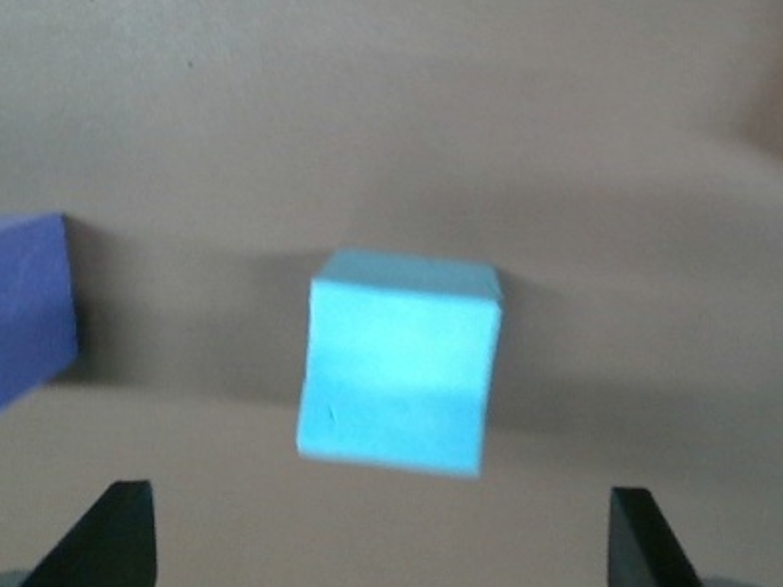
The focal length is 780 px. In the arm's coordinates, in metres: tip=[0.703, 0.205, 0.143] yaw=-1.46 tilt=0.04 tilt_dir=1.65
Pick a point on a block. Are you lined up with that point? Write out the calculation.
Block: pixel (399, 361)
Going straight down, the gripper lands at: (416, 369)
Gap right in the image ≈ -0.006 m
Gap up in the image ≈ 0.003 m
Image right, in the arm's axes = (cos(yaw), sin(yaw)) = (cos(-1.46), sin(-1.46)) = (0.111, -0.994)
Image up, in the arm's axes = (-sin(yaw), cos(yaw)) = (0.994, 0.111)
Move = gap right * image right + gap up * image up = -0.006 * (0.111, -0.994) + 0.003 * (0.994, 0.111) = (0.002, 0.006) m
Target = tip + move = (0.703, 0.205) + (0.002, 0.006) = (0.705, 0.211) m
Distance to move = sqrt(0.002^2 + 0.006^2) = 0.006 m
Lined up (within 0.02 m)? 0.006 < 0.02, so yes
